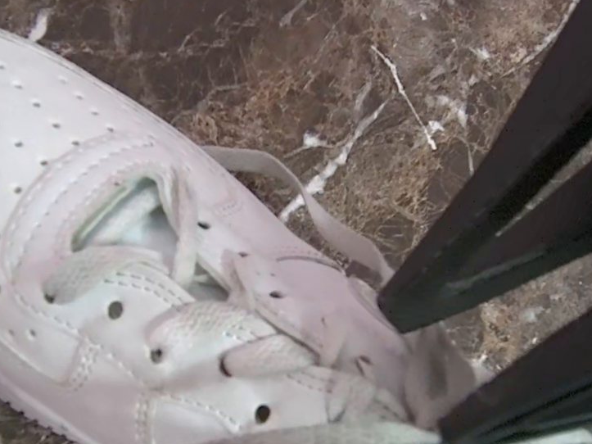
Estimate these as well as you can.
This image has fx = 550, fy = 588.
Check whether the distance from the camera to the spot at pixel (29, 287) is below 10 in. yes
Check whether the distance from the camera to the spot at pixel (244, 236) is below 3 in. no
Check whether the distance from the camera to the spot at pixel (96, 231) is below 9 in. yes
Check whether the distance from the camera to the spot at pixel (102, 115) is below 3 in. no
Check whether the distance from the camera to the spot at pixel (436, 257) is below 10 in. yes
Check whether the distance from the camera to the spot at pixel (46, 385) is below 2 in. no
